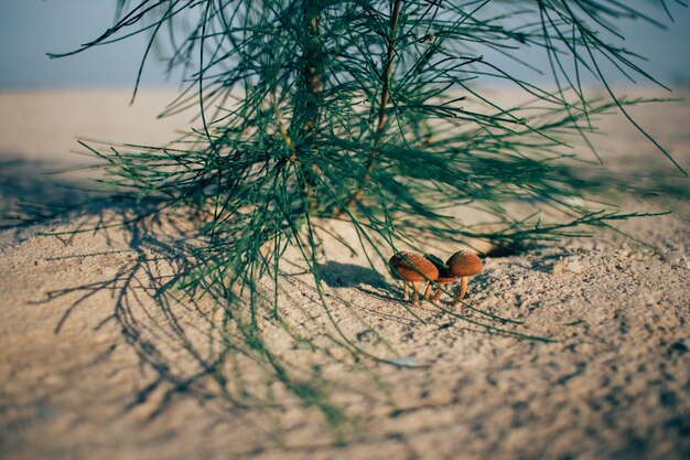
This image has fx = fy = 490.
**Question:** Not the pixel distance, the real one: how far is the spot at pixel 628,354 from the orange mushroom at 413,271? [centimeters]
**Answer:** 11.8 centimeters.

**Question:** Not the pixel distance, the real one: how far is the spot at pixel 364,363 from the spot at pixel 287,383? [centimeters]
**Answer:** 4.2 centimeters.

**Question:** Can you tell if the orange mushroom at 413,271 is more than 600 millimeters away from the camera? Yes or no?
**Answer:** No.

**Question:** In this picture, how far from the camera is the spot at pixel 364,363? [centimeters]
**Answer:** 25.7 centimeters.

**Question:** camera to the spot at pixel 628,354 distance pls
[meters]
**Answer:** 0.251 meters.

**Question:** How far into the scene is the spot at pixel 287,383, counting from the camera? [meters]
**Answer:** 0.240 meters.

